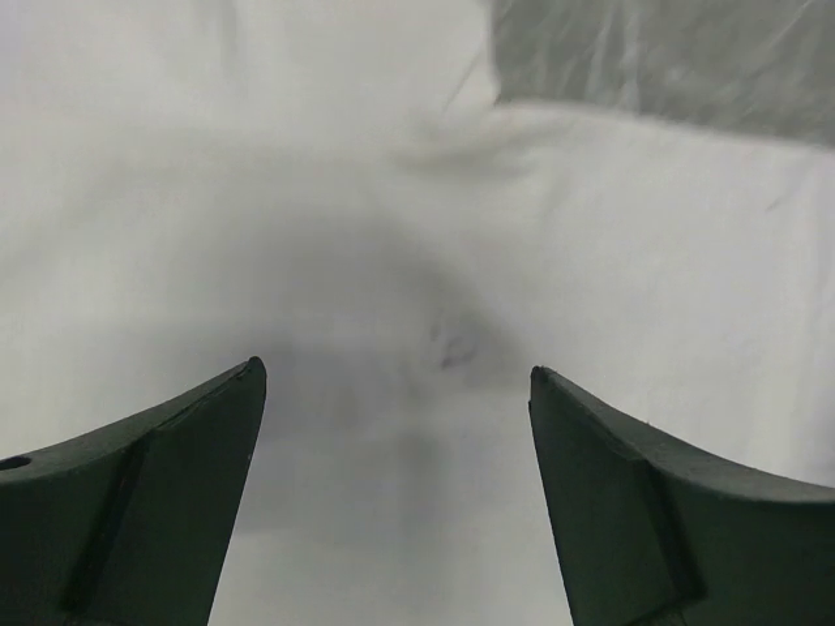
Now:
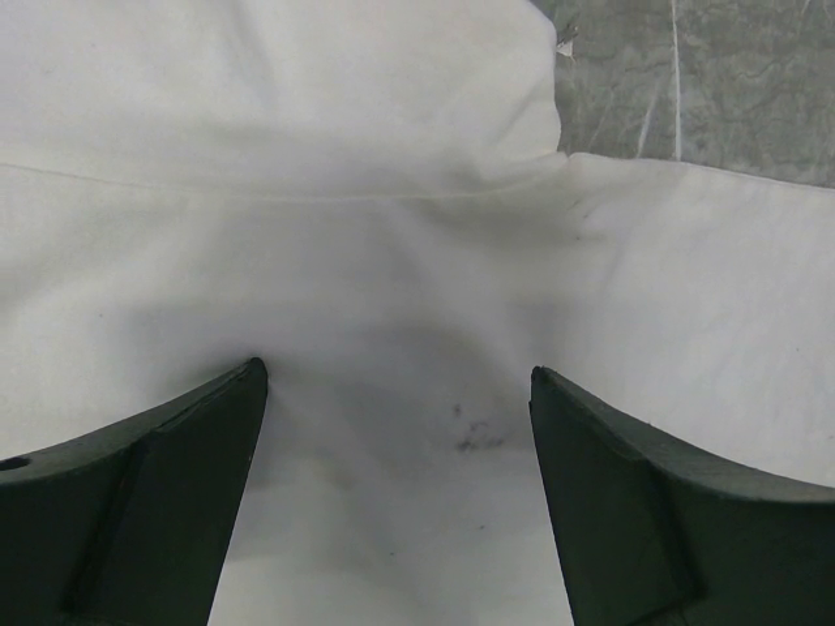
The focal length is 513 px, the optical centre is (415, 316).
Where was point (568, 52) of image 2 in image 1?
out of view
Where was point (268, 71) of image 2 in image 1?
out of view
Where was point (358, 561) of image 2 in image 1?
[368, 363]
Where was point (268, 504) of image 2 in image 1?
[294, 299]
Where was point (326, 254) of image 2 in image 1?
[351, 84]
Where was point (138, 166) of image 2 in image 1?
out of view
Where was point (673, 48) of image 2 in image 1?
out of view
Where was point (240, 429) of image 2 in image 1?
on the gripper
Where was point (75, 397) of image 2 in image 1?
[133, 178]
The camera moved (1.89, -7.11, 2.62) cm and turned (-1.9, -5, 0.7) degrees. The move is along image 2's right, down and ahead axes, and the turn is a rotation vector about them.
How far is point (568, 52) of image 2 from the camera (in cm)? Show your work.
In image 1: out of view, so can't triangulate
Estimated depth ≈ 17.0 cm
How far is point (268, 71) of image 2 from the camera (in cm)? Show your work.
In image 1: out of view, so can't triangulate
Estimated depth ≈ 14.5 cm
